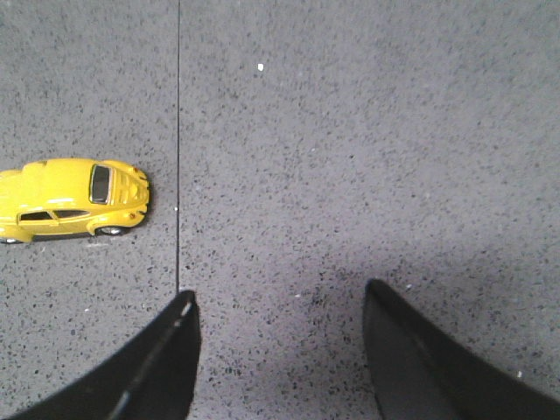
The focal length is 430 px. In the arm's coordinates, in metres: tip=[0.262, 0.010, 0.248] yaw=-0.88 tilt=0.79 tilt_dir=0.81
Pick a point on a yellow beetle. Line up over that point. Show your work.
Yellow beetle: pixel (68, 196)
Where the gripper would land: (319, 359)
Gap right in the picture ≈ -0.141 m
Gap up in the picture ≈ 0.091 m
Picture right, in the arm's axes = (cos(yaw), sin(yaw)) = (cos(-0.88), sin(-0.88)) = (0.637, -0.771)
Picture up, in the arm's axes = (-sin(yaw), cos(yaw)) = (0.771, 0.637)
Move = gap right × picture right + gap up × picture up = -0.141 × (0.637, -0.771) + 0.091 × (0.771, 0.637) = (-0.020, 0.167) m
Target = tip + move = (0.262, 0.010) + (-0.020, 0.167) = (0.242, 0.177) m
Distance to move = √((-0.020)² + 0.167²) = 0.168 m
Lined up before the move (within 0.02 m)? 0.168 ≥ 0.02, so no
